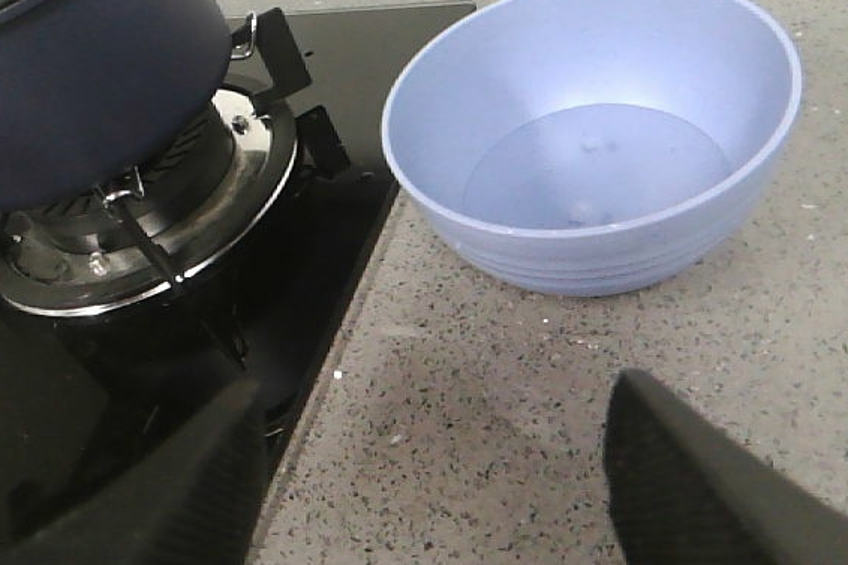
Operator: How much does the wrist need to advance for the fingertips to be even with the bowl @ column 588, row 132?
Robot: Roughly 8.9 inches
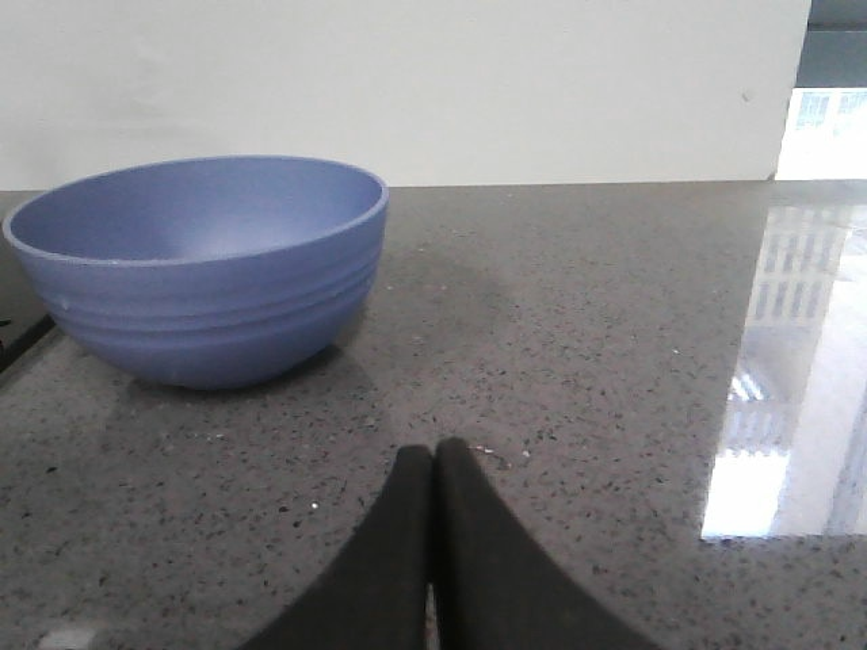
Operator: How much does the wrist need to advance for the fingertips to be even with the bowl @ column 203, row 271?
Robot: Roughly 4.2 inches
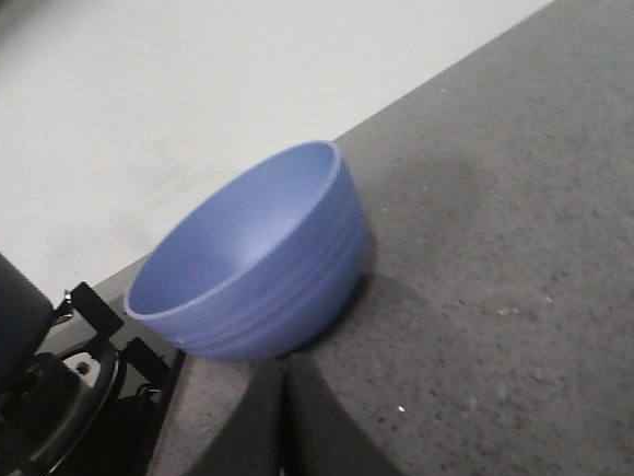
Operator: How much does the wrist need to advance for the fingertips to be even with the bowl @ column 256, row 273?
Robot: Roughly 4.5 inches
